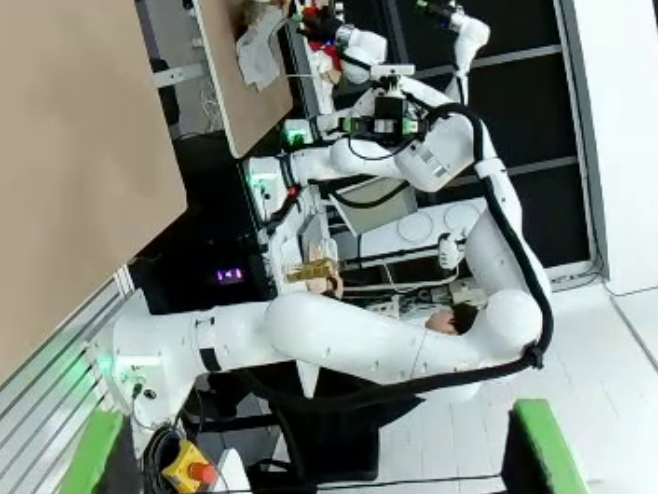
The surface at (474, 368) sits 1.03 m from the camera.
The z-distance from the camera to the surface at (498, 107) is 4.84 m.
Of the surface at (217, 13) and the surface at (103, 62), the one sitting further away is the surface at (217, 13).
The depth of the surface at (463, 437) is 3.86 m.
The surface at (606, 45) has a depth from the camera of 4.34 m.
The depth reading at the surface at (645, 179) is 4.64 m.
